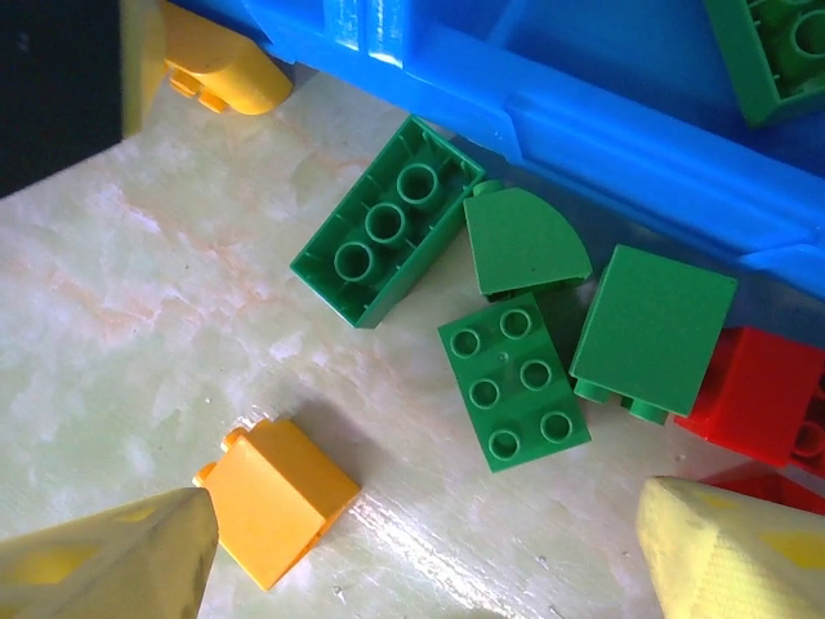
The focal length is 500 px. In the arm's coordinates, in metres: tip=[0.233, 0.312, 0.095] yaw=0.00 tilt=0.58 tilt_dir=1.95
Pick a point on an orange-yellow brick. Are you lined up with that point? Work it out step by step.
Orange-yellow brick: pixel (277, 506)
Going straight down, the gripper lands at: (472, 448)
Error right in the picture ≈ -0.059 m
Error up in the picture ≈ -0.016 m
Picture right, in the arm's axes = (cos(yaw), sin(yaw)) = (cos(0.00), sin(0.00)) = (1.000, 0.000)
Picture up, in the arm's axes = (-sin(yaw), cos(yaw)) = (0.000, 1.000)
Move = error right * picture right + error up * picture up = -0.059 * (1.000, 0.000) + (-0.016) * (0.000, 1.000) = (-0.059, -0.016) m
Target = tip + move = (0.233, 0.312) + (-0.059, -0.016) = (0.174, 0.296) m
Length of the move = sqrt((-0.059)^2 + (-0.016)^2) = 0.061 m
Lined up (within 0.02 m)? 0.061 >= 0.02, so no
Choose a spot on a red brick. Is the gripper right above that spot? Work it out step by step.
Red brick: pixel (761, 393)
Going straight down, the gripper lands at: (472, 448)
Error right in the picture ≈ 0.076 m
Error up in the picture ≈ 0.017 m
Picture right, in the arm's axes = (cos(yaw), sin(yaw)) = (cos(0.00), sin(0.00)) = (1.000, 0.000)
Picture up, in the arm's axes = (-sin(yaw), cos(yaw)) = (0.000, 1.000)
Move = error right * picture right + error up * picture up = 0.076 * (1.000, 0.000) + 0.017 * (0.000, 1.000) = (0.076, 0.017) m
Target = tip + move = (0.233, 0.312) + (0.076, 0.017) = (0.309, 0.329) m
Length of the move = sqrt(0.076^2 + 0.017^2) = 0.078 m
Lined up (within 0.02 m)? 0.078 >= 0.02, so no
